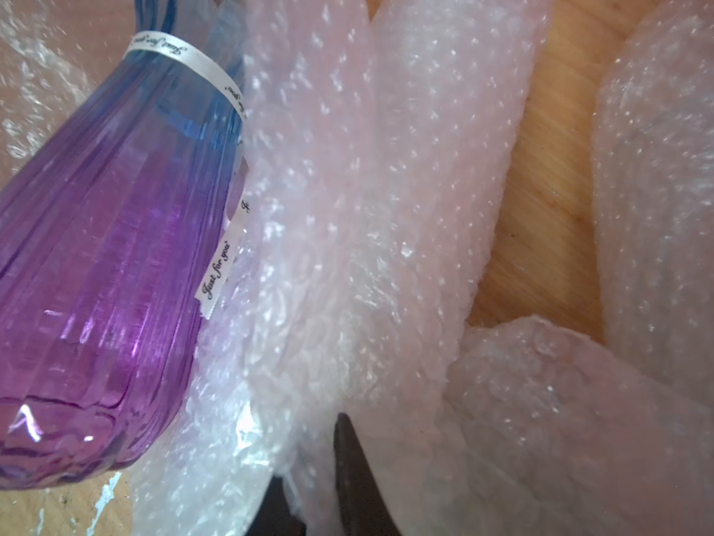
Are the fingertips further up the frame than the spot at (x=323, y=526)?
Yep.

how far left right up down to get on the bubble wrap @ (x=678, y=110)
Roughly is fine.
Right: 17 cm; up: 8 cm.

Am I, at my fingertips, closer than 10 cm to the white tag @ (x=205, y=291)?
Yep.

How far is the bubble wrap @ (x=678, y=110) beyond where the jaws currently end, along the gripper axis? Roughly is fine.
Roughly 10 cm.

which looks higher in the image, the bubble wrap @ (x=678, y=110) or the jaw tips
The bubble wrap @ (x=678, y=110).

